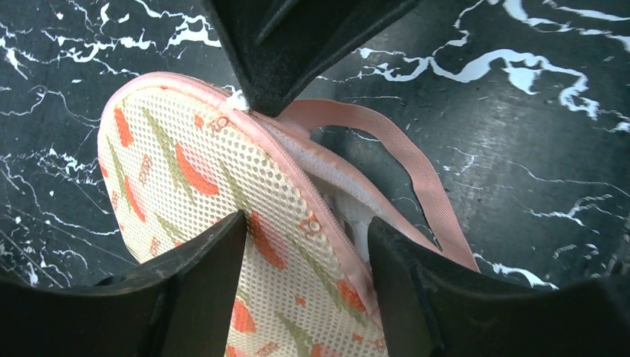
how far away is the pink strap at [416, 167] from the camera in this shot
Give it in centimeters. 20.9cm
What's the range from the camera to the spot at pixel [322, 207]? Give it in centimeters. 12.0cm
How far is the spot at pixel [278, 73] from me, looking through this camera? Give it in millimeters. 109mm
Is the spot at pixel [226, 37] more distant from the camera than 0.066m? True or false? true
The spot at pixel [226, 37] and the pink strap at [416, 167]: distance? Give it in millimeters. 152mm
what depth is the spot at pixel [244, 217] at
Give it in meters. 0.139m
